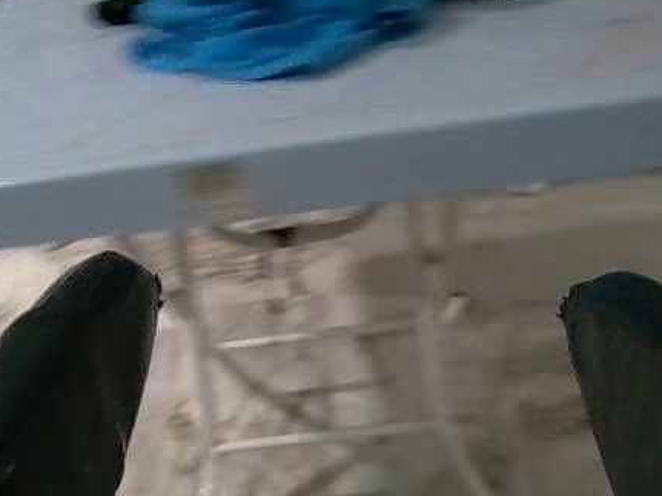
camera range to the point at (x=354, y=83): 379 mm.
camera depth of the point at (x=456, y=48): 406 mm.
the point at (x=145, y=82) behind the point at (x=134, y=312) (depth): 357 mm.
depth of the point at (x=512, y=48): 395 mm.
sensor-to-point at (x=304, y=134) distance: 331 mm.
